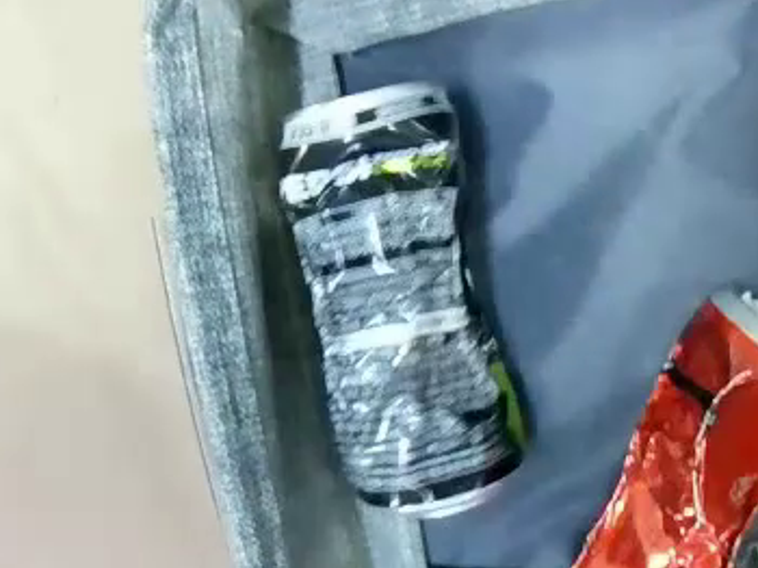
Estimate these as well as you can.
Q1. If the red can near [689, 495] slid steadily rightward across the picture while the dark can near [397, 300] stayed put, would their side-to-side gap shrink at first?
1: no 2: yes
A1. 1: no

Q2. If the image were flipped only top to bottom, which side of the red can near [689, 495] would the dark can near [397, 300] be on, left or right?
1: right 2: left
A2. 2: left

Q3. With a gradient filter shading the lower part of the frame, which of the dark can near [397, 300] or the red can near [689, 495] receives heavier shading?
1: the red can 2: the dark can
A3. 1: the red can

